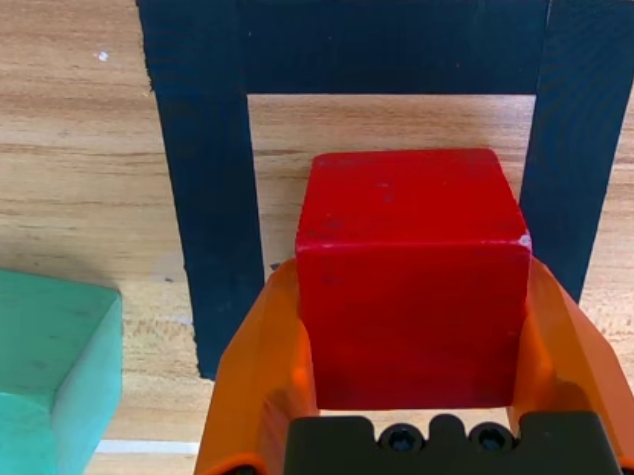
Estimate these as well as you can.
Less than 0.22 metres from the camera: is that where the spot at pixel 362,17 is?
yep
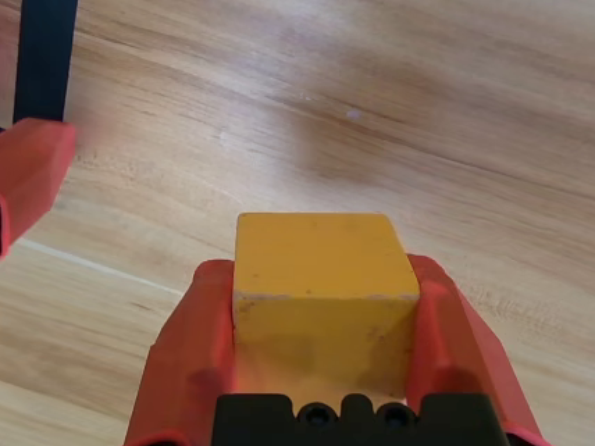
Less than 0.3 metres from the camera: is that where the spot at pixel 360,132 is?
yep
